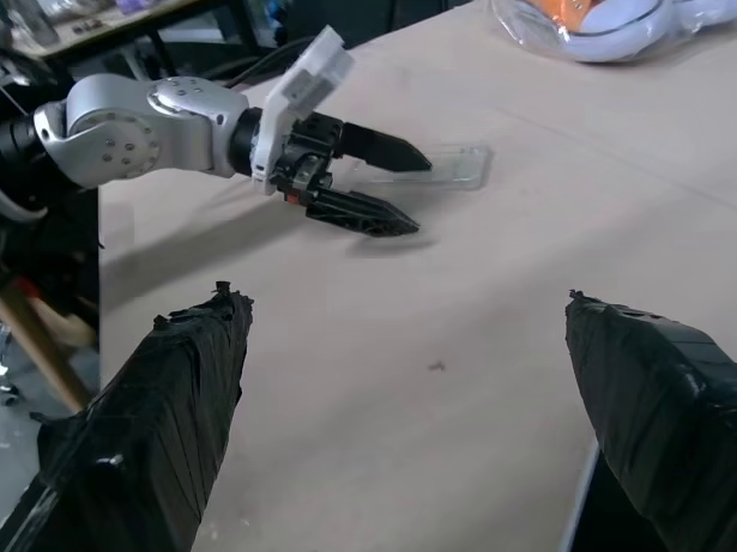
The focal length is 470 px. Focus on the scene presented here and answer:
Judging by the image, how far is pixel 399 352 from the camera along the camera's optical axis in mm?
254

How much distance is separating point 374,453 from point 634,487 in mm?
152

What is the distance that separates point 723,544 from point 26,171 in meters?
0.363

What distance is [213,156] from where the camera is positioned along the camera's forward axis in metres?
0.324

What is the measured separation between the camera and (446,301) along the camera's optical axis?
0.897 ft

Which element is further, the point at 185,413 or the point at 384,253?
the point at 384,253

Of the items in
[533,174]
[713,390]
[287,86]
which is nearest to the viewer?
[713,390]

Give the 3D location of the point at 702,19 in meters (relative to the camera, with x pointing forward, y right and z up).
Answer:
(0.418, 0.293, 0.225)

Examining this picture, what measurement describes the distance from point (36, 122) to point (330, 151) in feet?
0.596

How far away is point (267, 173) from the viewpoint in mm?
304

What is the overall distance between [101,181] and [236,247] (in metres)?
0.100

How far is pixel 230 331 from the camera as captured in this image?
0.088 metres

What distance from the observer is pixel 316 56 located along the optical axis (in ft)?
0.920

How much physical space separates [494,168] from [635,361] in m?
0.310

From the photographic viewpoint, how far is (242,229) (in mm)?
372

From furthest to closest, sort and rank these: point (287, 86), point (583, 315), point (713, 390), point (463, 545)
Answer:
point (287, 86), point (463, 545), point (583, 315), point (713, 390)

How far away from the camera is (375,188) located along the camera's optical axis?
0.376m

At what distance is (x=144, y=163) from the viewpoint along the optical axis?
30.9 centimetres

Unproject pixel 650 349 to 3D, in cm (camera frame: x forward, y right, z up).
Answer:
(7.3, 4.3, -1.1)

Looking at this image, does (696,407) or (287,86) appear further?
(287,86)

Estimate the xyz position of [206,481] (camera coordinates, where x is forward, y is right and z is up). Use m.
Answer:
(0.074, -0.026, -0.033)

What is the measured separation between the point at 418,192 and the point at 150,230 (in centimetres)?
23.2

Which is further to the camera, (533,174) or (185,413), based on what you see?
(533,174)
